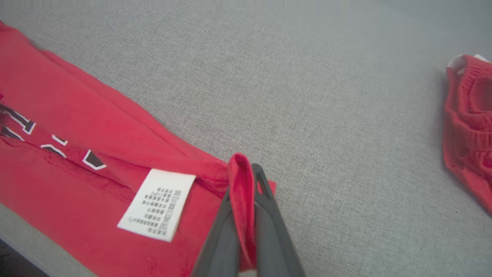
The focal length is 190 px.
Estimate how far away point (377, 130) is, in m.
0.17
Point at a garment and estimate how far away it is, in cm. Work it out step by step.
Location: (70, 183)
Opposite edges: (68, 251), (145, 111)
Span in pixels = √((145 - 68)² + (251 - 111)²) = 160 px
Real span ≈ 12.5 cm
Distance from the camera = focal length · real span / span in pixels = 190 · 12.5 / 160 = 14.8 cm
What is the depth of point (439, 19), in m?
0.25
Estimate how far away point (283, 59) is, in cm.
20.0
